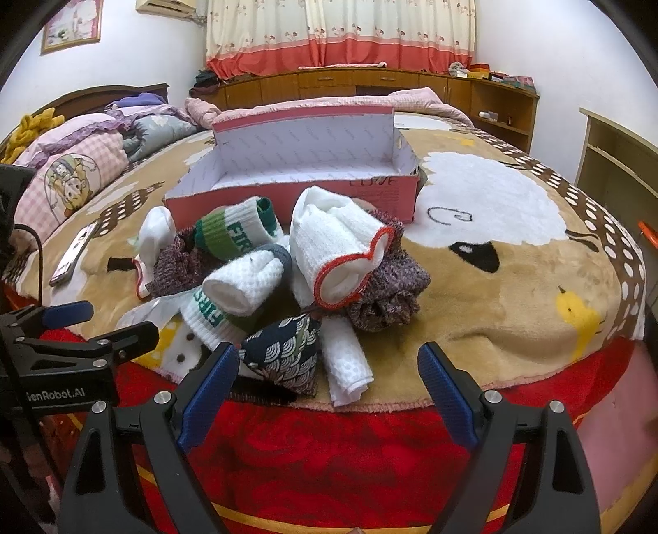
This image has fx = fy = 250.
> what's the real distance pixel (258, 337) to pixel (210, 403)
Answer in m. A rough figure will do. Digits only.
0.05
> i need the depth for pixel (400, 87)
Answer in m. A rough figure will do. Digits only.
1.82
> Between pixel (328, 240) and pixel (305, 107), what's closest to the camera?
pixel (328, 240)
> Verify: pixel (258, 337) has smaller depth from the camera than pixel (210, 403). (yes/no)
No
